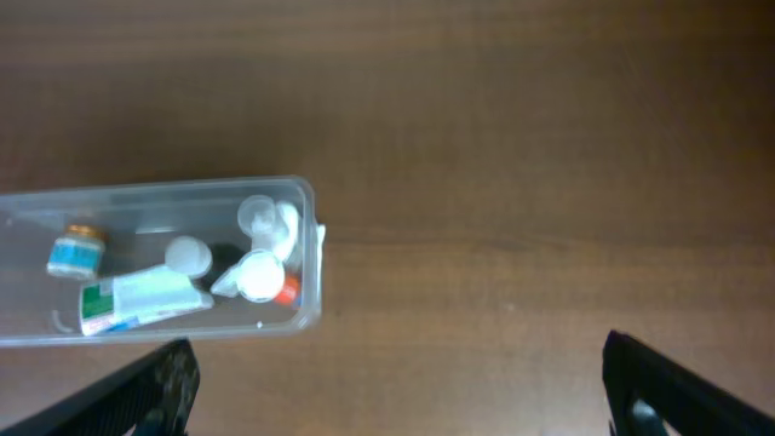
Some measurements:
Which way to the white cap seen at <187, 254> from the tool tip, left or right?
left
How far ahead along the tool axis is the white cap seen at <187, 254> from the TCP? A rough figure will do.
around 0.20 meters
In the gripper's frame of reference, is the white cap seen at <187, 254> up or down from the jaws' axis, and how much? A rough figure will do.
0.09 meters down
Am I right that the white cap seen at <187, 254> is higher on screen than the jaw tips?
yes
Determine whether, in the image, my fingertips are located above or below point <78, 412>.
above
